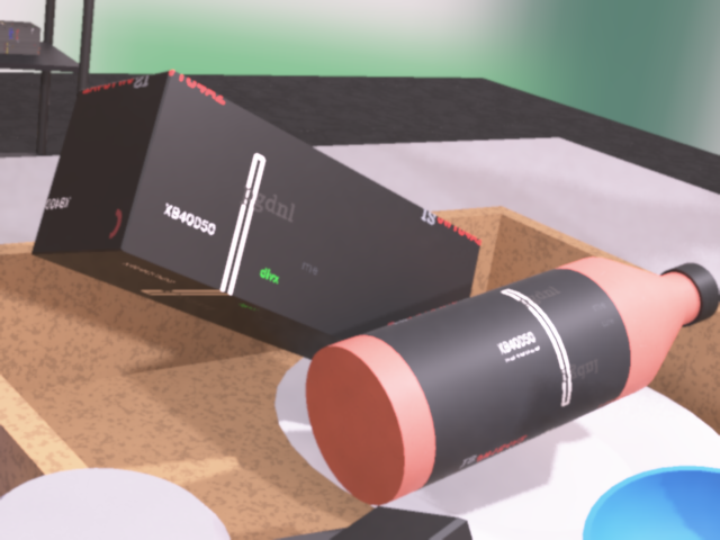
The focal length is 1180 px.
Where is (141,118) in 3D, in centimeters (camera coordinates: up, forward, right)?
(5.9, 45.8, -8.5)

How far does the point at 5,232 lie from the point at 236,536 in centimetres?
38.9

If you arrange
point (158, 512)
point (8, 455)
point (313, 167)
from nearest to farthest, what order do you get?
point (158, 512)
point (8, 455)
point (313, 167)

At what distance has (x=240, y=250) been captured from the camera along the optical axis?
0.48 metres

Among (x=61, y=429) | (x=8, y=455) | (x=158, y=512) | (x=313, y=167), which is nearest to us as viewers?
(x=158, y=512)

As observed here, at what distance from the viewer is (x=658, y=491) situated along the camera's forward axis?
1.588 ft

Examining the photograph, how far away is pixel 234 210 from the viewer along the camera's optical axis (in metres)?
0.48

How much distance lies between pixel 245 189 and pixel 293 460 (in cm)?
14.1

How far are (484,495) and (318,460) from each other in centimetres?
8.1

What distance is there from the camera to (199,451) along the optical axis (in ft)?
1.78

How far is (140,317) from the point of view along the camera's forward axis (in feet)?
1.97

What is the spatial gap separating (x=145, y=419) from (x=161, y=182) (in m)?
0.16

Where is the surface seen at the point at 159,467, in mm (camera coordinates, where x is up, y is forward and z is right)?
(-88, 525, -90)

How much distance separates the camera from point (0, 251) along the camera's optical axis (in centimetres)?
54.6

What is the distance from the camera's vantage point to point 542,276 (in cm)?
52.9

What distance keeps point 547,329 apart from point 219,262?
0.458 feet

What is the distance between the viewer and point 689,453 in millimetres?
587

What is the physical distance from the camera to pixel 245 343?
65.1 centimetres

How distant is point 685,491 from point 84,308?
295 mm

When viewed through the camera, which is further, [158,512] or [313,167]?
[313,167]

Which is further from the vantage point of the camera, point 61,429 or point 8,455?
point 61,429

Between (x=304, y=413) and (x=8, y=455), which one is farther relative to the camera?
(x=304, y=413)

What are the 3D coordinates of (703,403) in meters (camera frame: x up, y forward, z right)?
(-0.072, 0.635, 0.185)
